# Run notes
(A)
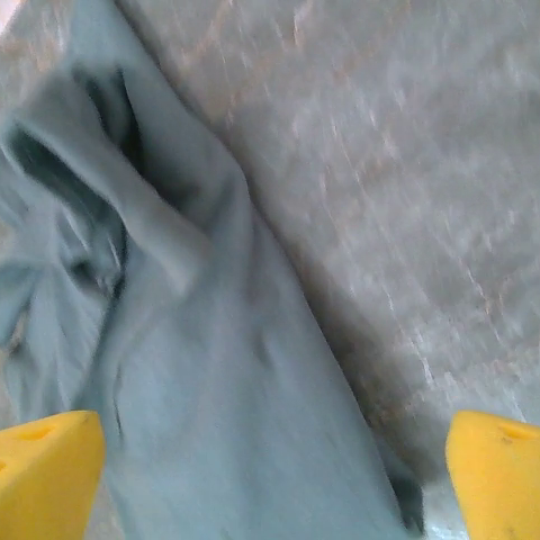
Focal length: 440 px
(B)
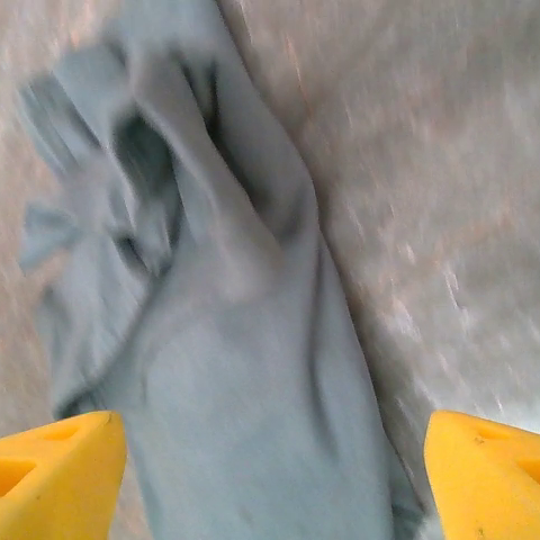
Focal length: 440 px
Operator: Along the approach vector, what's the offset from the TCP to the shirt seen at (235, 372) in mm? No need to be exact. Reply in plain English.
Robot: Depth-wise, along the approach, the shirt seen at (235, 372) lies in front of the fingers by 89 mm.
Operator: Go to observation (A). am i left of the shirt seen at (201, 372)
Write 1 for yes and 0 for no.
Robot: 0
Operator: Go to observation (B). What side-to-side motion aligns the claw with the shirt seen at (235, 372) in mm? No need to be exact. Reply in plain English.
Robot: The lateral shift required before the jaws line up with the shirt seen at (235, 372) is 17 mm left.
